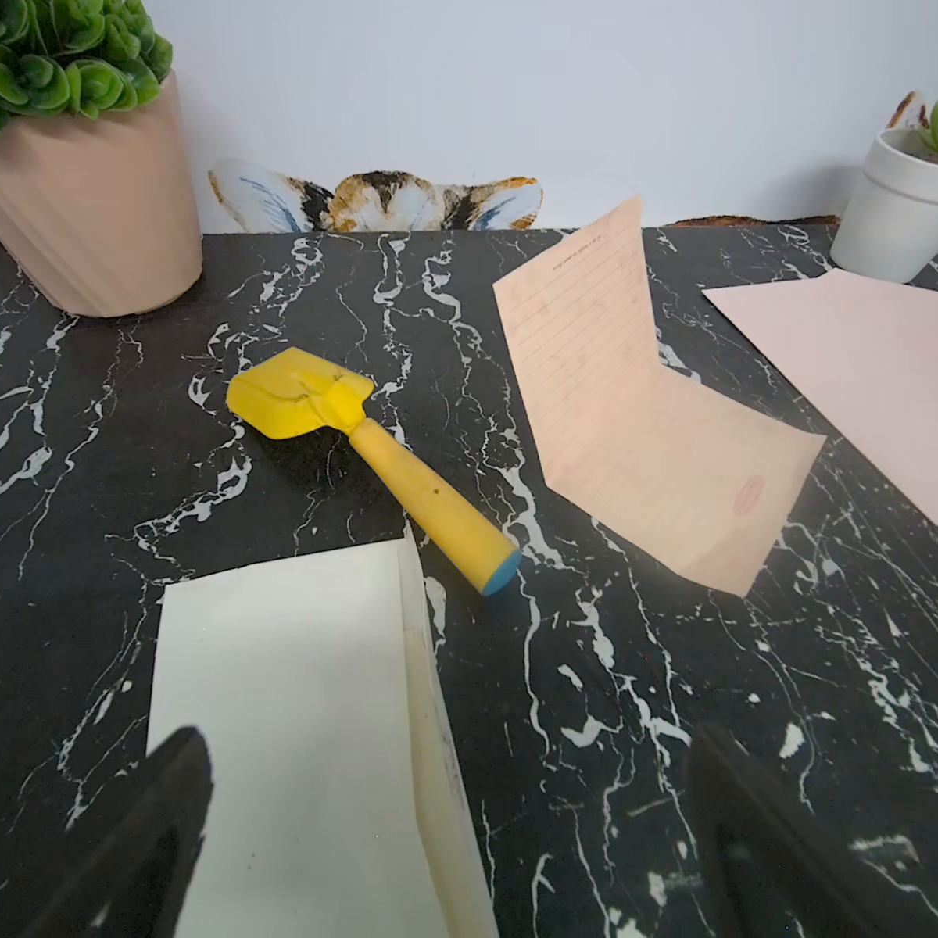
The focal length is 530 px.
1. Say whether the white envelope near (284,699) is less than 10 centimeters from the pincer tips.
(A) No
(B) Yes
(A)
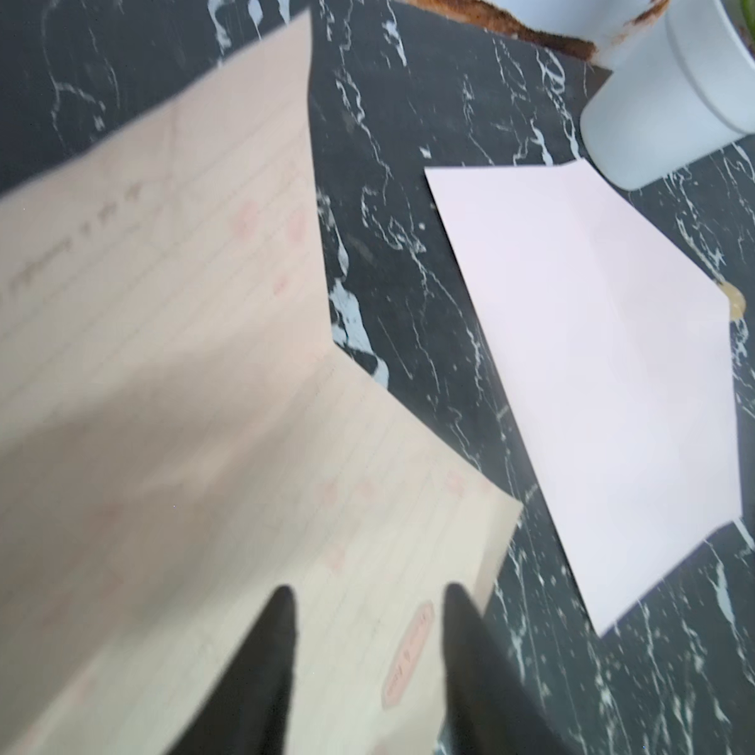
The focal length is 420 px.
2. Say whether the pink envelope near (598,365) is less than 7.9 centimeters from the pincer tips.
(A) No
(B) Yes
(A)
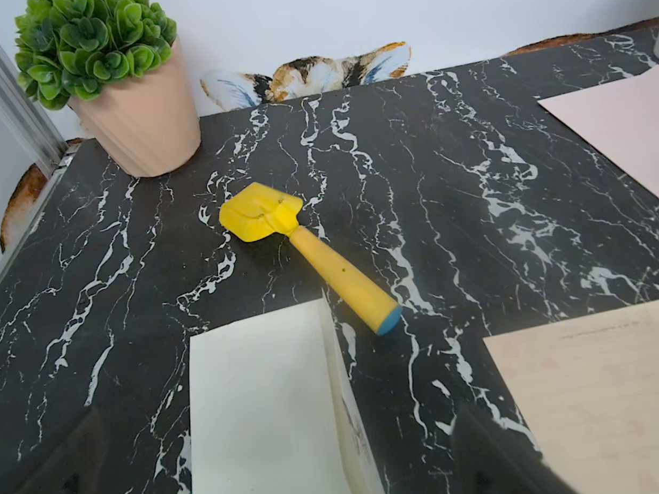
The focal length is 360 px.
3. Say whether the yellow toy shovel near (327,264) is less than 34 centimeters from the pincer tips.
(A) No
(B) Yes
(B)
